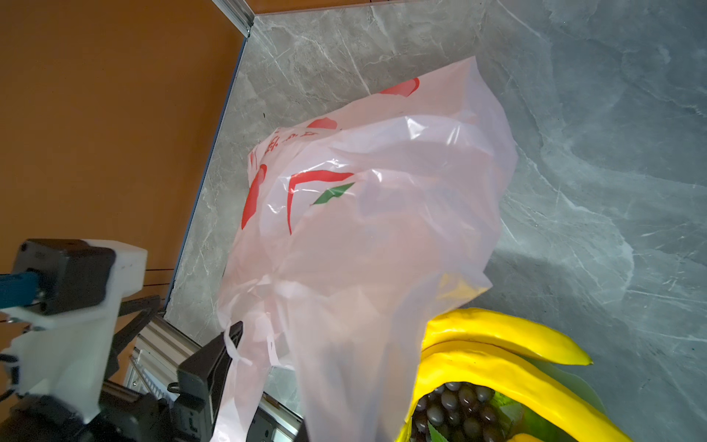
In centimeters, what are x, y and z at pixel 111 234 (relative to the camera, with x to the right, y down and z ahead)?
(-47.7, 3.6, 50.4)

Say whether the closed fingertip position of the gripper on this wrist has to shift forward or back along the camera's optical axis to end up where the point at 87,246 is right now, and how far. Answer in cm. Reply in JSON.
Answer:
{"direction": "forward", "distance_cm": 4.1}

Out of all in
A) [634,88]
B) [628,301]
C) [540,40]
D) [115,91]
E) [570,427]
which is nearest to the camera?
[570,427]

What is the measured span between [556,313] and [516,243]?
8.9cm

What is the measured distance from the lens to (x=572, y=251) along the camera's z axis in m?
0.31

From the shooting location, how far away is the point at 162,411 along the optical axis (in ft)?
0.21

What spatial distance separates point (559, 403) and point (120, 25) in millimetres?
785

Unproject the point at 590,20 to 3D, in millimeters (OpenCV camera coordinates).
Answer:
(339, -252, 342)

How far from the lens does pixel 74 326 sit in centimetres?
13.4

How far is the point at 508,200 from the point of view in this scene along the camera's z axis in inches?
13.63

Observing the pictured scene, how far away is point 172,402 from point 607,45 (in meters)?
0.54

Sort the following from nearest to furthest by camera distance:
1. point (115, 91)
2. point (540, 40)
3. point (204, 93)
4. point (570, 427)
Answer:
point (570, 427) < point (540, 40) < point (115, 91) < point (204, 93)

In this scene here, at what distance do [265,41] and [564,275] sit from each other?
700mm

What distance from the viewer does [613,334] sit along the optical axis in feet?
0.94

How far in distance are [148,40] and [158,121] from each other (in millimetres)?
141

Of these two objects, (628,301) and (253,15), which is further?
(253,15)

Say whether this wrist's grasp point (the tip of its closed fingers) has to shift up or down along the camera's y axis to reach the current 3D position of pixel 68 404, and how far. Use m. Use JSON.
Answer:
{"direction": "down", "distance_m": 0.048}

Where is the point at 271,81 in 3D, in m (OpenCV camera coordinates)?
(-0.165, -0.281, 0.554)

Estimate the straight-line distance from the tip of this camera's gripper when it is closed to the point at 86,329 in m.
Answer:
0.15

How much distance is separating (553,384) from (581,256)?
0.17 metres

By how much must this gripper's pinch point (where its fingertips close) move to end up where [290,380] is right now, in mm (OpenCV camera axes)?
(-96, 214, 334)

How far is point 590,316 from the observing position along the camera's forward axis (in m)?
0.30

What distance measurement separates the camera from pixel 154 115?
52.3 cm

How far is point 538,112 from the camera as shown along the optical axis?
349 mm

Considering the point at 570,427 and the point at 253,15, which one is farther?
the point at 253,15

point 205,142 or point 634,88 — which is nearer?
point 634,88

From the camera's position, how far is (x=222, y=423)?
0.539ft
